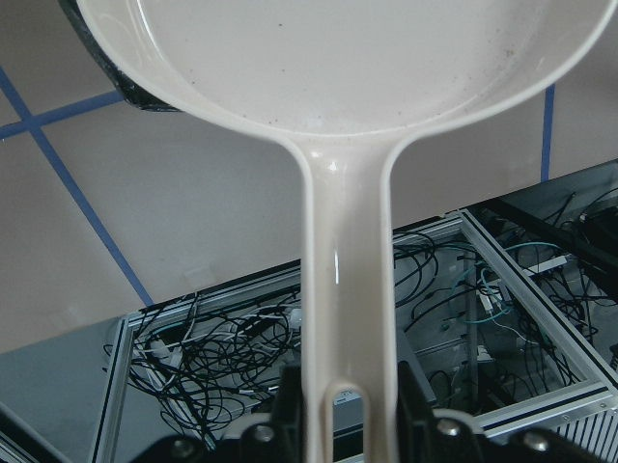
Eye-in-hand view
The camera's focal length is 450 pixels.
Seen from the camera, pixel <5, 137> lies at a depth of 15.2 in.
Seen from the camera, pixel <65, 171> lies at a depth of 16.3 in.
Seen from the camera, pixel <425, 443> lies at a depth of 4.3 in.
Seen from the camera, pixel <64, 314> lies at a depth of 19.7 in.
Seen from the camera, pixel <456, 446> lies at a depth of 4.1 in.
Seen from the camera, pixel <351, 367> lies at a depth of 5.5 in.
